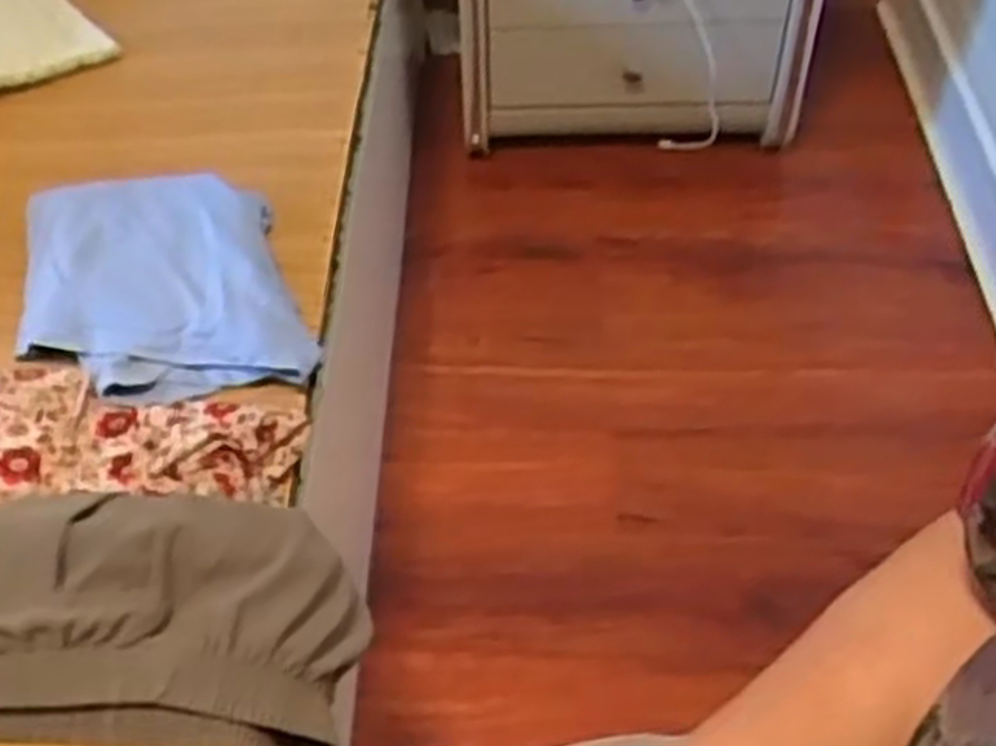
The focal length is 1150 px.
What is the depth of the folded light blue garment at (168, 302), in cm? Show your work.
Opposite edges: (16, 344), (319, 346)
True span: about 27.1 cm
Apparent span = sqrt((319 - 16)^2 + (346 - 344)^2) = 303 px
Distance from the camera = focal length * true span / apparent span = 1150 * 27.1 / 303 = 102.9 cm
